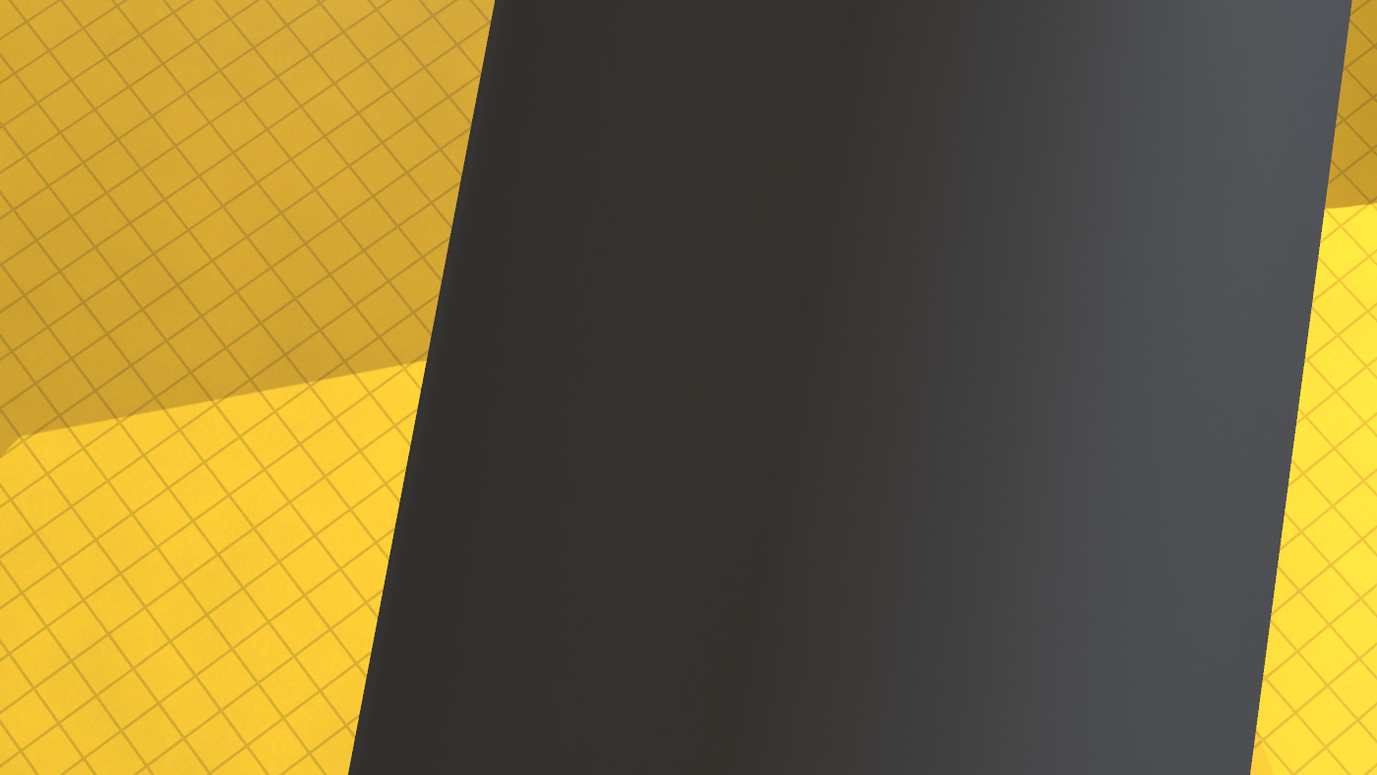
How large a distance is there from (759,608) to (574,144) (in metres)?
0.035

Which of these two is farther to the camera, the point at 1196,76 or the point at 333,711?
the point at 333,711

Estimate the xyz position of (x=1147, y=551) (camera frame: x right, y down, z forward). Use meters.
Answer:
(0.029, 0.010, 0.144)

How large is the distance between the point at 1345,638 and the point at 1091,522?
356 millimetres

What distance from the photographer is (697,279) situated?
0.144 meters

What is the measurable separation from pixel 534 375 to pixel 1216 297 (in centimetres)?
4.5

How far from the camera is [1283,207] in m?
0.155

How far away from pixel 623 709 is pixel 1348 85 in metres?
0.417

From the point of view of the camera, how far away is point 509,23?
0.162m

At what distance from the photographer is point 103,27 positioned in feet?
1.689

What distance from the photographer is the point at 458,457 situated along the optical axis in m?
0.154

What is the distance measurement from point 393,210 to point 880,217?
0.370 m

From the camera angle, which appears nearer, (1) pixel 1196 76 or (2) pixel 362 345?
(1) pixel 1196 76

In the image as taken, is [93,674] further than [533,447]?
Yes

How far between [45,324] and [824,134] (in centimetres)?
38.0

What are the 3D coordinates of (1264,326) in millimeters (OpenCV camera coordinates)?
(39, -4, 153)

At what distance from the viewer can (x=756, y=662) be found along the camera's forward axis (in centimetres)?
13.7

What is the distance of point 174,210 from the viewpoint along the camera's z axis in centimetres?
50.1

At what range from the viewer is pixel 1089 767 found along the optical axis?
14.1 cm

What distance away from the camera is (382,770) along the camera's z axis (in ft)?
0.500

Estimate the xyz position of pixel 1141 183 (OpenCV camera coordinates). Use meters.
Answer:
(0.029, -0.013, 0.145)
